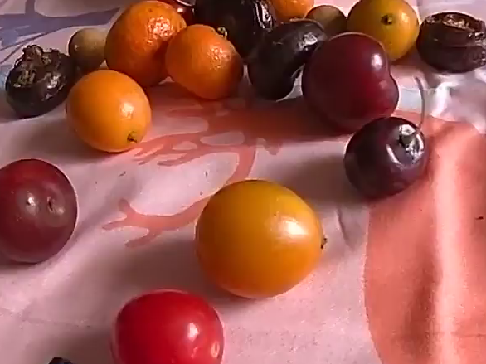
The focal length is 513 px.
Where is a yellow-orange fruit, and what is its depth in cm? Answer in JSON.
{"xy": [257, 238], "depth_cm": 14.4}
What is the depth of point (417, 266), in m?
0.164
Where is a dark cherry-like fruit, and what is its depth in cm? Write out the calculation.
Location: (386, 155)
Endpoints: (350, 181), (422, 133)
Apparent span = √((422 - 350)² + (181 - 133)²) = 87 px
Actual span ≈ 3.1 cm
Depth = focal length · actual span / apparent span = 513 · 3.1 / 87 = 18.3 cm
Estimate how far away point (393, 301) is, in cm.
15.6
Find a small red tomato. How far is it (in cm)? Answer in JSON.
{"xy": [167, 343], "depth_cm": 12.5}
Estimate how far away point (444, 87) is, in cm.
23.0
